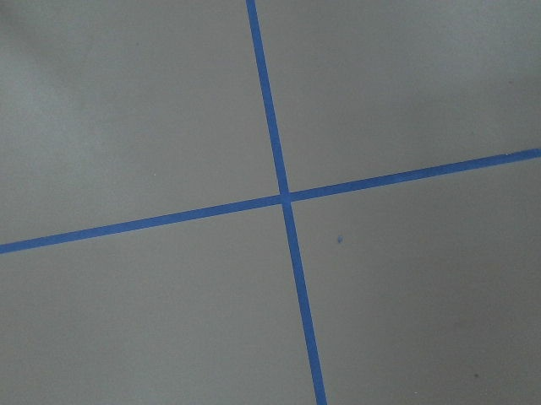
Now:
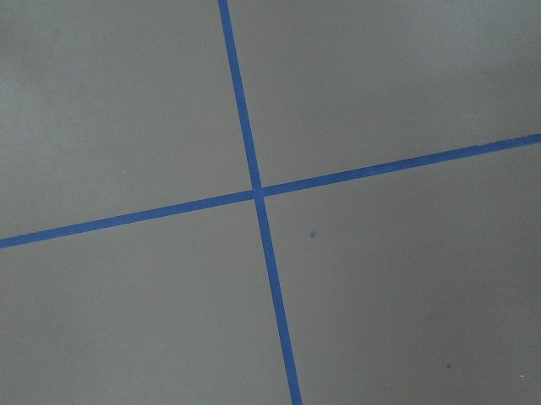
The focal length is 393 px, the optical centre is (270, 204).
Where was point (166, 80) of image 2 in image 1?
[197, 86]
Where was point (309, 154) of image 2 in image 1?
[337, 161]
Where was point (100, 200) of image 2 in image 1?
[130, 202]
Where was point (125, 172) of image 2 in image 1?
[155, 176]
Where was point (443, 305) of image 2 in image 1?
[470, 313]
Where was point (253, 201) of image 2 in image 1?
[280, 205]
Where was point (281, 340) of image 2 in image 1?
[306, 344]
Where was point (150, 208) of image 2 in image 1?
[179, 211]
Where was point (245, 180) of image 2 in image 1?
[273, 185]
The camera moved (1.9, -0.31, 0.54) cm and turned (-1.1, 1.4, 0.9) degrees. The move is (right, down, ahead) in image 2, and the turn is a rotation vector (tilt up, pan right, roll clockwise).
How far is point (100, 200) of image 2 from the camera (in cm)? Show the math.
Same point in image 1: (130, 202)
Lens distortion: small
Without the rotation = (130, 202) rotated by (1.1, -1.4, -0.9) degrees = (119, 197)
Shift in x = 119 − 100 = 19 px
Pixels from centre = 119 − 270 = -151 px
Depth = (focal length × move right − pixels from centre × move ahead) ÷ shift = (393 × 1.9 − (-151) × 0.54) ÷ 19 = (746.7 − (-81.54)) ÷ 19 = 828.24 ÷ 19 = 43.6 cm
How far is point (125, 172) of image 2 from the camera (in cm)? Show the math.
Same point in image 1: (155, 176)
Lens distortion: small
Without the rotation = (155, 176) rotated by (1.1, -1.4, -0.9) degrees = (144, 170)
Shift in x = 144 − 125 = 19 px
Pixels from centre = 144 − 270 = -126 px
Depth = (focal length × move right − pixels from centre × move ahead) ÷ shift = (393 × 1.9 − (-126) × 0.54) ÷ 19 = (746.7 − (-68.04)) ÷ 19 = 814.74 ÷ 19 = 42.9 cm
